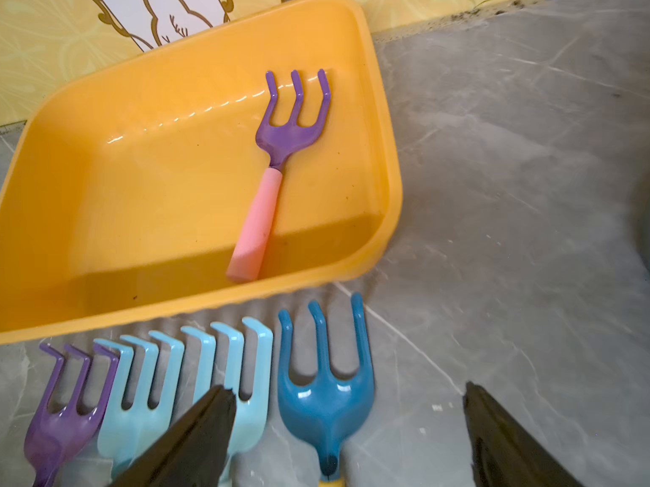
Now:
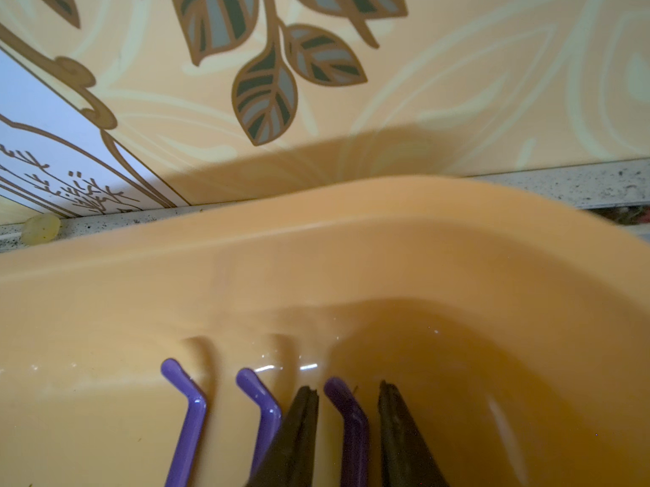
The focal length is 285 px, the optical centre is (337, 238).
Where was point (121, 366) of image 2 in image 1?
[243, 102]
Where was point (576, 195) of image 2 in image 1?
[410, 30]
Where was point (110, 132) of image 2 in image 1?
[228, 13]
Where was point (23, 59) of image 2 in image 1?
out of view
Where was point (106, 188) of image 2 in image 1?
hidden
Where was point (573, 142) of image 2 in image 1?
[409, 11]
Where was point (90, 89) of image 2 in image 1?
out of view
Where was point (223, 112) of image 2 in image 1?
[277, 1]
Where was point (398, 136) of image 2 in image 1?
hidden
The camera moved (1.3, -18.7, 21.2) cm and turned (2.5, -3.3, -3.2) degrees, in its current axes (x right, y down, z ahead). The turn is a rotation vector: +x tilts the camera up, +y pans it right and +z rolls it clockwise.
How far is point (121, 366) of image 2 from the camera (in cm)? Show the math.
Same point in image 1: (243, 102)
Lens distortion: small, but non-square pixels can throw off triangulation
Depth ≈ 12.3 cm
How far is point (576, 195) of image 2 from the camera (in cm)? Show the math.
Same point in image 1: (410, 30)
Lens distortion: small, but non-square pixels can throw off triangulation
Depth ≈ 12.1 cm
